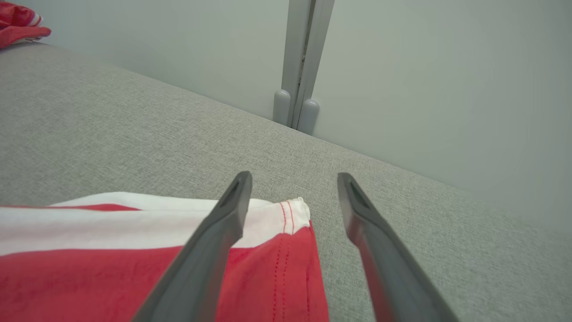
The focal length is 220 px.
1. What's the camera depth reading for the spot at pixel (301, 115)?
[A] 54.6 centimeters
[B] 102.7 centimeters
A
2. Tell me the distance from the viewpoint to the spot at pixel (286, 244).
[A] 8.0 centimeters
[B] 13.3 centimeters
B
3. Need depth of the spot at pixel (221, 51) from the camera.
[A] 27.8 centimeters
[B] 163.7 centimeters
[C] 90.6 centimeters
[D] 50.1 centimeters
D
